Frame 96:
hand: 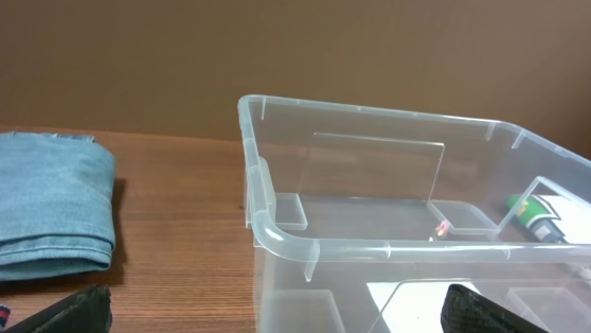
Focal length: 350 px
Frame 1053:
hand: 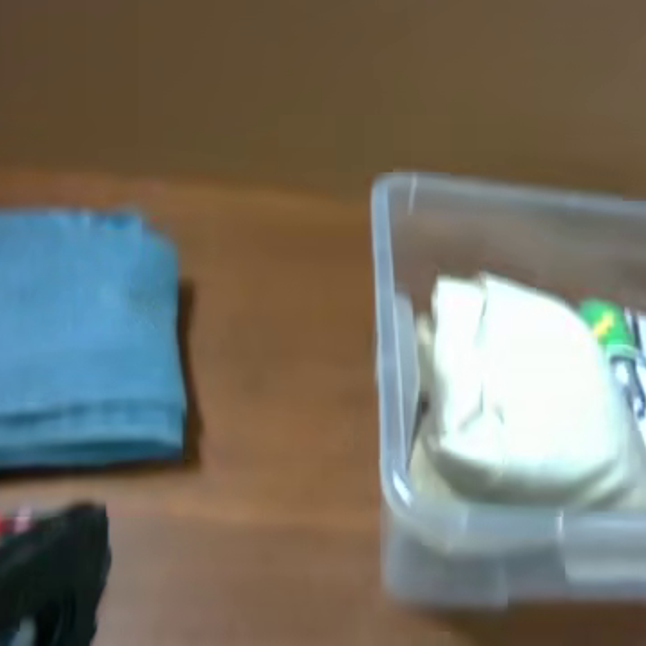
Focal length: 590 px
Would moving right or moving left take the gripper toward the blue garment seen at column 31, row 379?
left
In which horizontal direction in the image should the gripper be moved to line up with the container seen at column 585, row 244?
right
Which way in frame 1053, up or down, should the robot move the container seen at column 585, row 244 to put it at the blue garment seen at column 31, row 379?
down
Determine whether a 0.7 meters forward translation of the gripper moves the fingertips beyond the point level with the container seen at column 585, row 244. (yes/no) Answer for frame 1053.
yes
